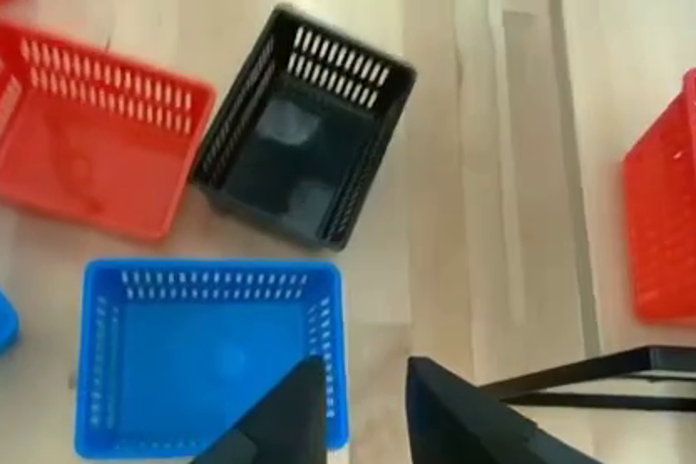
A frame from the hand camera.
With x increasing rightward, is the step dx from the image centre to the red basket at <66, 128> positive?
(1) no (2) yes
1
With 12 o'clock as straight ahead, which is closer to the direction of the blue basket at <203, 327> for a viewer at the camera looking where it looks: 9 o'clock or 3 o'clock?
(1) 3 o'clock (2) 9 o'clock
2
